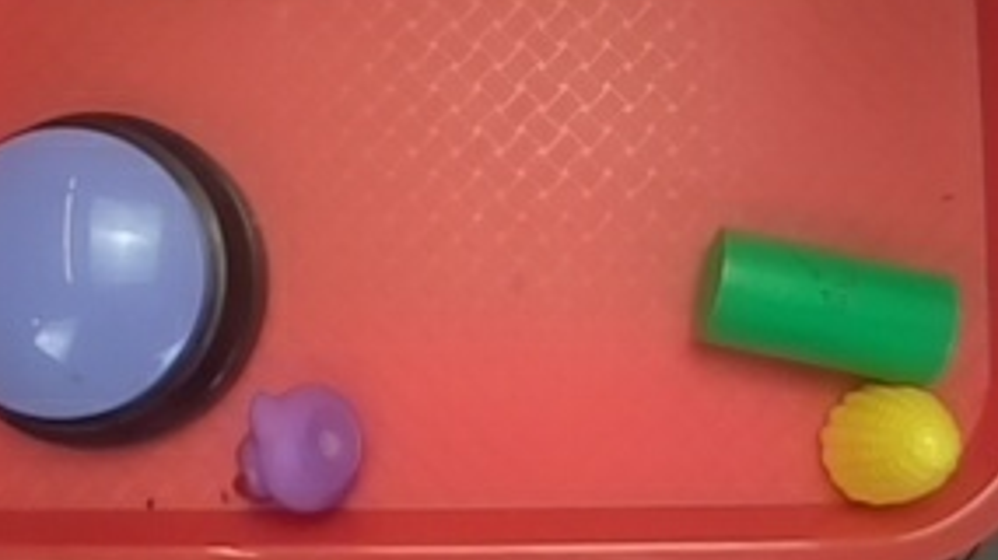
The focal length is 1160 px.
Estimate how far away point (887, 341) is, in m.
0.294
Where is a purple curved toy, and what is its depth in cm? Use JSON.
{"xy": [302, 446], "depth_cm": 29.2}
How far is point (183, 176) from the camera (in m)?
0.292
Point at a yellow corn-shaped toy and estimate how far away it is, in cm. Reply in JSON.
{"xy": [894, 446], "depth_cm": 28.9}
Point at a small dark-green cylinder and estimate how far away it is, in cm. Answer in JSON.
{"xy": [828, 306], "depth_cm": 29.3}
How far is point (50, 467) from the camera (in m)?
0.309
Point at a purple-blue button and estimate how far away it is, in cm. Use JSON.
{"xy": [78, 267], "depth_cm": 28.4}
